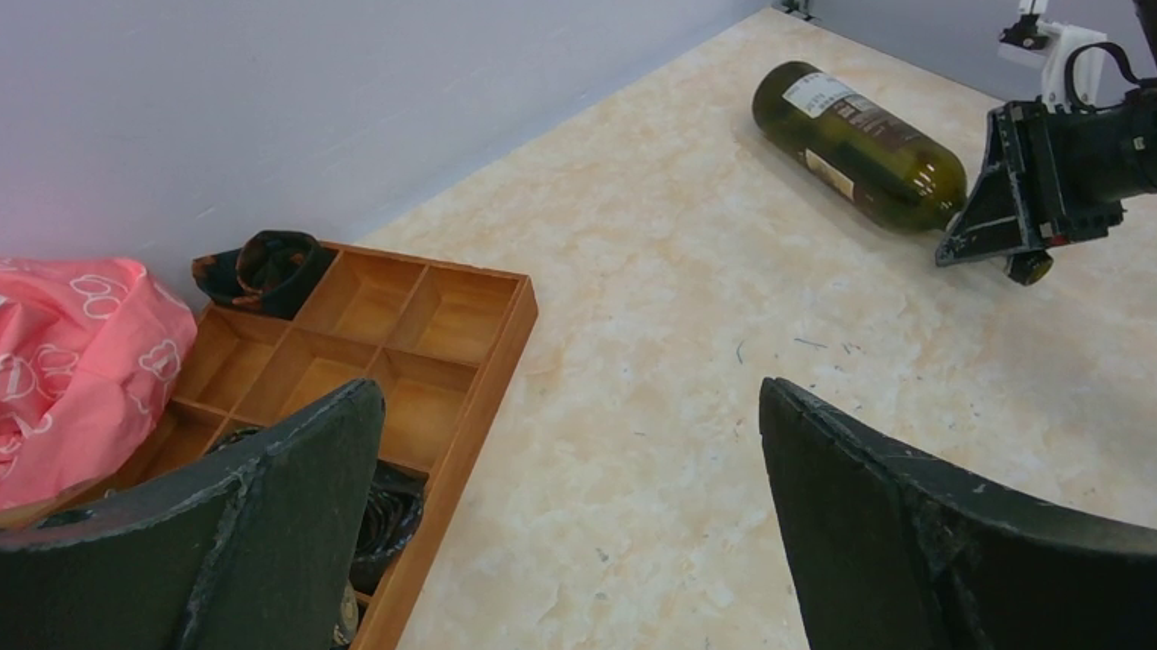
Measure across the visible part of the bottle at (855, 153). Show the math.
Physical size ~ 7.4 cm
Endpoints: (834, 187), (884, 111)
Apparent size = sqrt((884 - 834)**2 + (187 - 111)**2) = 91 px
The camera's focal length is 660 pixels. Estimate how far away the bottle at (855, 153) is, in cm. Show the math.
Distance = focal length * physical size / apparent size = 660 * 7.4 / 91 = 53.7 cm
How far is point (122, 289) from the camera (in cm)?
46.8
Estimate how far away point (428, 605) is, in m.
0.42
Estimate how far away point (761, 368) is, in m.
0.50
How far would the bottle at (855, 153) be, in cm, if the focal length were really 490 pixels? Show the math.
Distance = focal length * physical size / apparent size = 490 * 7.4 / 91 = 39.8 cm
